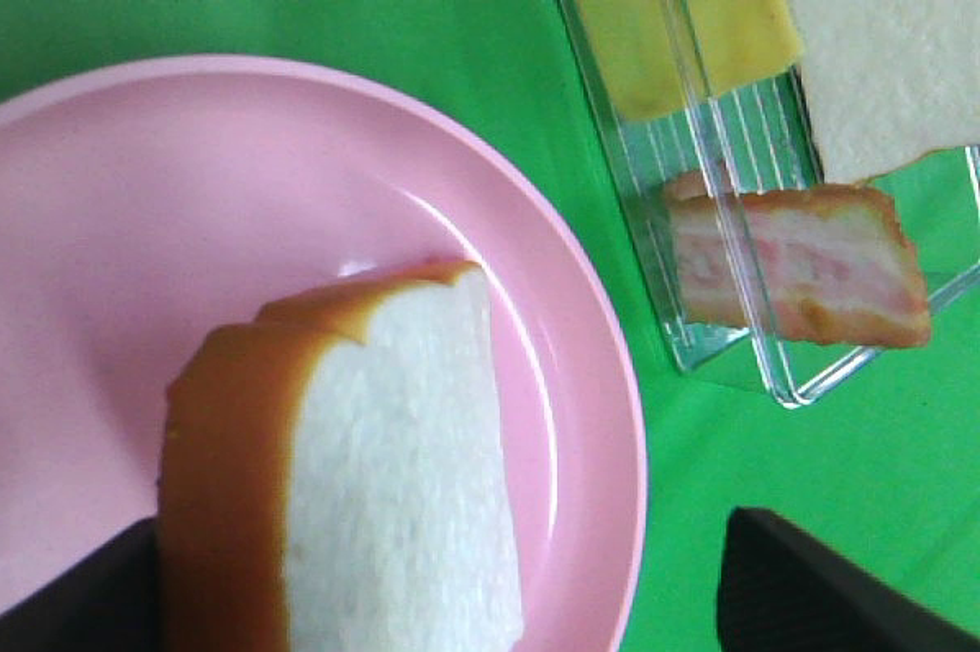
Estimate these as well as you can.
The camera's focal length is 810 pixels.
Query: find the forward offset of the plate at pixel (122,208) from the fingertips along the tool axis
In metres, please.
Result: Around 0.08 m to go.
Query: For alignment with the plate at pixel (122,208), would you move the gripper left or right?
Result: Left, as far as I can tell.
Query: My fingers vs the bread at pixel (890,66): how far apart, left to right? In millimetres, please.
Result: 154 mm to the right.
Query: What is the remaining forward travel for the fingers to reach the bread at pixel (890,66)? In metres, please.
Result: Something like 0.19 m.
